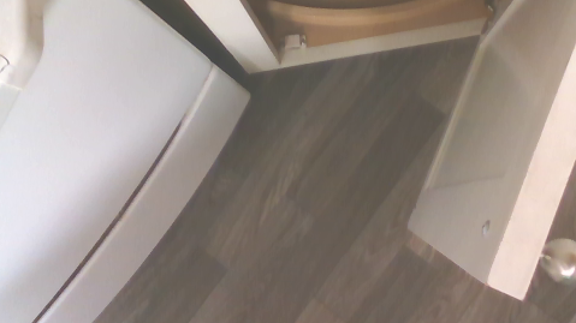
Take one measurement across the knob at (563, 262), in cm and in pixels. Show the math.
True size ~ 6.6 cm
Endpoints: (563, 238), (563, 283)
Size in the image = 283 - 238 = 45 px
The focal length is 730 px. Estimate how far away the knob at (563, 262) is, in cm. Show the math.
Depth = focal length * true size / size in the image = 730 * 6.6 / 45 = 107.1 cm
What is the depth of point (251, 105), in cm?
116.4
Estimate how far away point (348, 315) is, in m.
1.105
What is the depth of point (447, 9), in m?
1.069
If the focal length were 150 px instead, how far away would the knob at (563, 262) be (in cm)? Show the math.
Depth = focal length * true size / size in the image = 150 * 6.6 / 45 = 22.0 cm
